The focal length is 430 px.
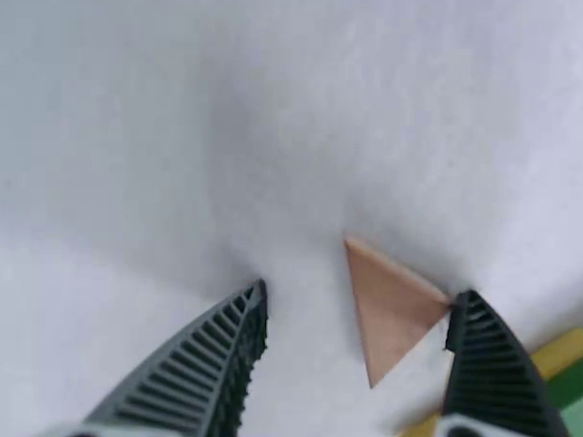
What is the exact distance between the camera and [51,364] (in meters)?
0.13

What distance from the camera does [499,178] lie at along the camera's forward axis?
3.93 inches

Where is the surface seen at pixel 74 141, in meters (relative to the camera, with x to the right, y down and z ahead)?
(-0.049, -0.017, 0.098)

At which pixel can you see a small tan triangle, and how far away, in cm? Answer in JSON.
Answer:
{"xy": [394, 308], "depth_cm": 11.2}

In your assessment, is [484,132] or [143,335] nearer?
[484,132]

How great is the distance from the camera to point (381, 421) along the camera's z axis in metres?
0.13

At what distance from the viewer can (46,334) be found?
12.2cm

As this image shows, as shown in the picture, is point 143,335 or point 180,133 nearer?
point 180,133

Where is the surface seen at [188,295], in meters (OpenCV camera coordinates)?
(-0.027, 0.020, 0.115)

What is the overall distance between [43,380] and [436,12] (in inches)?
5.62

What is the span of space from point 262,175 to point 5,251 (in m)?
0.07

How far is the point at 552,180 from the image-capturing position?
0.328ft

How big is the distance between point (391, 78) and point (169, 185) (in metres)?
0.06

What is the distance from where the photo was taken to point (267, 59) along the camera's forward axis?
0.09 metres

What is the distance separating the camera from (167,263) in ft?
0.36

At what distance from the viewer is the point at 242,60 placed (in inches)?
3.52
